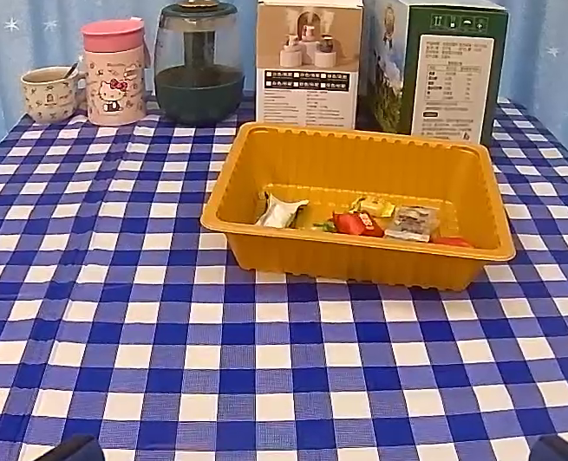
In the real scene, the surface at <212, 353> and the surface at <479, 303> are separated by 9.7 in, point to point.
The z-distance from the camera to the surface at <316, 383> is 19.1 in.
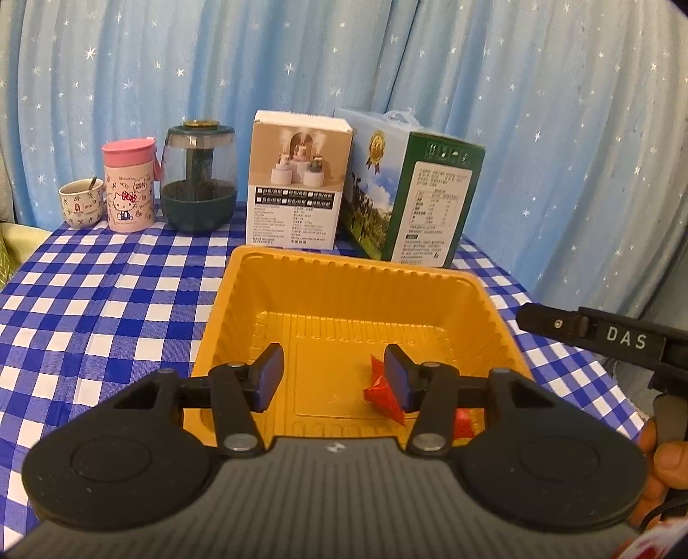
In the real scene, the surface at <394, 66> and the surface at <588, 272> are separated by 33.3 in, point to point.
The z-distance from the camera to the surface at <185, 263> is 15.5 in.
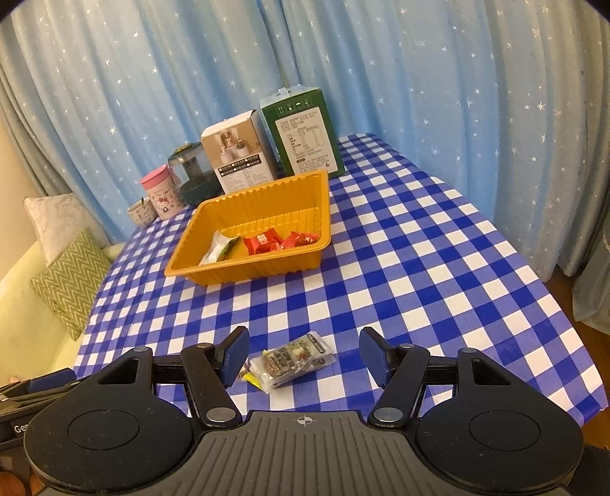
In the real scene, the surface at <227, 240> and the surface at <123, 391> are separated by 19.5 in, point to point.
The z-distance from the camera to the surface at <527, 367> is 8.4 in.
